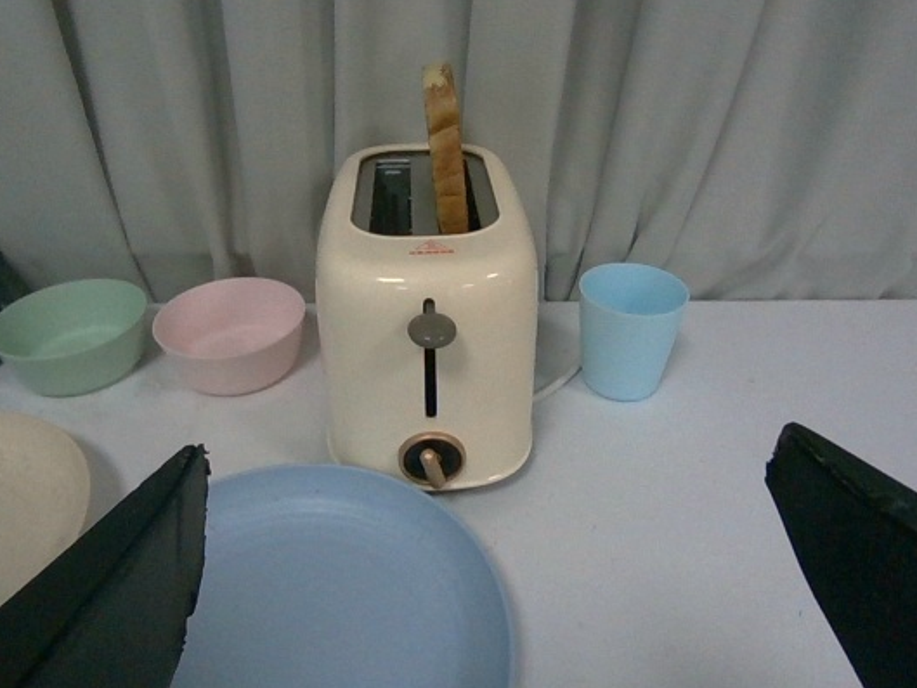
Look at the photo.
What gripper opening do I need for the toaster, in centimetres? A rough figure will do. Format: JSON
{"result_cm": 12}

Tell me how far into the scene the light blue plate sits, measured from the camera. [centimetres] A rough figure will do. Format: JSON
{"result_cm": 38}

